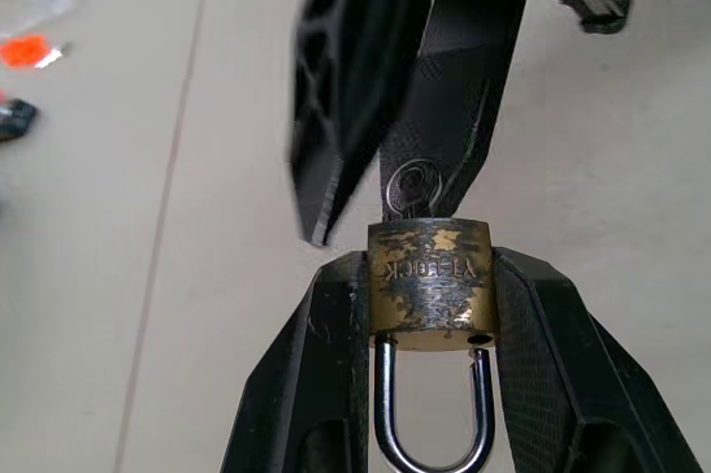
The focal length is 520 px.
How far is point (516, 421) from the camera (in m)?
0.08
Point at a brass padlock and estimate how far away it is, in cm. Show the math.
Position in the image: (433, 286)
Opposite edges: (431, 218), (433, 349)
Apparent span = sqrt((433 - 431)**2 + (349 - 218)**2) = 131 px
Actual span ~ 2.4 cm
Distance = focal length * actual span / apparent span = 520 * 2.4 / 131 = 9.5 cm
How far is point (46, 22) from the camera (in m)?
0.46
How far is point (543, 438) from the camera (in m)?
0.07
